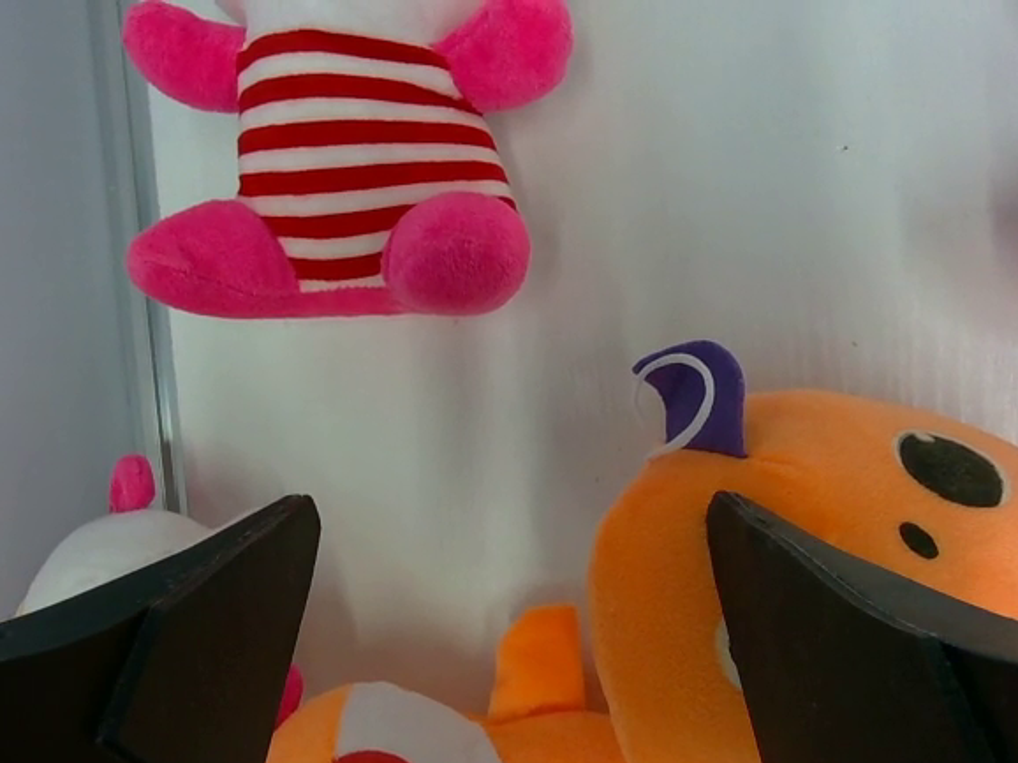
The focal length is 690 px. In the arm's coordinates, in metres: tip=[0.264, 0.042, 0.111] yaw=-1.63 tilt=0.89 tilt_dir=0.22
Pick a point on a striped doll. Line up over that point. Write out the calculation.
Striped doll: at (374, 207)
Going straight down, the gripper lands at: (604, 472)
Gap right in the image ≈ -0.053 m
Gap up in the image ≈ 0.080 m
Image right, in the arm's axes = (cos(yaw), sin(yaw)) = (cos(-1.63), sin(-1.63)) = (-0.059, -0.998)
Image up, in the arm's axes = (-sin(yaw), cos(yaw)) = (0.998, -0.059)
Move = gap right * image right + gap up * image up = -0.053 * (-0.059, -0.998) + 0.080 * (0.998, -0.059) = (0.083, 0.048) m
Target = tip + move = (0.264, 0.042) + (0.083, 0.048) = (0.347, 0.090) m
Length of the move = sqrt(0.083^2 + 0.048^2) = 0.096 m
Already lined up (within 0.02 m)? 0.096 >= 0.02, so no
